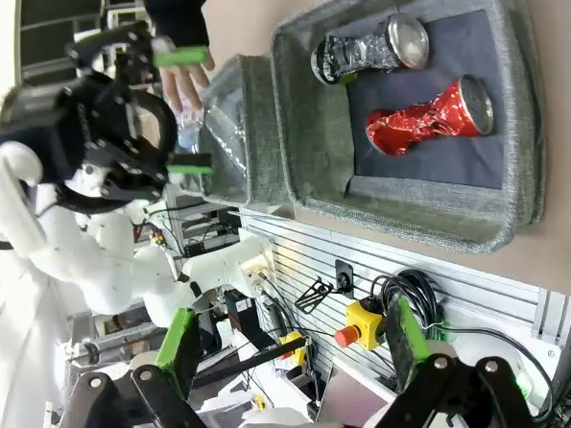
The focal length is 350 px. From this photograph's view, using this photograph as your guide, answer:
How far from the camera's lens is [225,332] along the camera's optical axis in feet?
10.883

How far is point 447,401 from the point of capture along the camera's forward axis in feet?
0.286

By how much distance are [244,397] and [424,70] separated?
114.2 centimetres

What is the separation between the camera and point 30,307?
122.86 inches

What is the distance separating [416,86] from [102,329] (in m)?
5.231

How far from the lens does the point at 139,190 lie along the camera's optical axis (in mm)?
273

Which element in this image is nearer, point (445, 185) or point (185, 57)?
point (185, 57)

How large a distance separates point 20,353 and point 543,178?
3.772 m

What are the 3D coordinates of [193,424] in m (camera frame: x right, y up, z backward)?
(-0.023, -0.054, -0.075)

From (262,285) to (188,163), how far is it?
83.7 cm

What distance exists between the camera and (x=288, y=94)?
40.4cm

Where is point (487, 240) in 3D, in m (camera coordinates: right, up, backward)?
(0.145, -0.019, -0.221)

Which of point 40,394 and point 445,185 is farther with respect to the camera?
point 40,394

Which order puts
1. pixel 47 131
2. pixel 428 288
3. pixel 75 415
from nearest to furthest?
pixel 75 415 < pixel 47 131 < pixel 428 288

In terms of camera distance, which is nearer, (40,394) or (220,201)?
(220,201)

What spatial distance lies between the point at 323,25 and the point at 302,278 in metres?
0.684

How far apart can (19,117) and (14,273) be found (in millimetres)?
4000

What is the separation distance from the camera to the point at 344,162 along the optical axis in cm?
43.7

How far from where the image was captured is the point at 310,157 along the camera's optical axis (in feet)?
1.449

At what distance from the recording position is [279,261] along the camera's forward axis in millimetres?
1010

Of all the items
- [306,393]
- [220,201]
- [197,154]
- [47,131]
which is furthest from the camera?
[306,393]

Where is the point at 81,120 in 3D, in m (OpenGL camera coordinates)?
(-0.153, 0.071, -0.223)

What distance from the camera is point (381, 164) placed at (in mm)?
390
